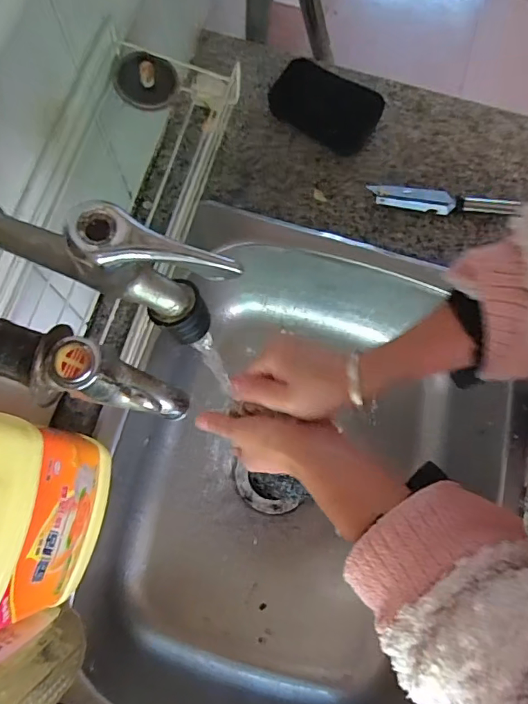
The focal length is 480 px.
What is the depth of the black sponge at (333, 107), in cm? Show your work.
Opposite edges: (274, 82), (374, 131)
Physical span ≈ 13.5 cm
Apparent span = sqrt((374 - 274)^2 + (131 - 82)^2) = 111 px
Depth = focal length * physical span / apparent span = 480 * 13.5 / 111 = 58.4 cm
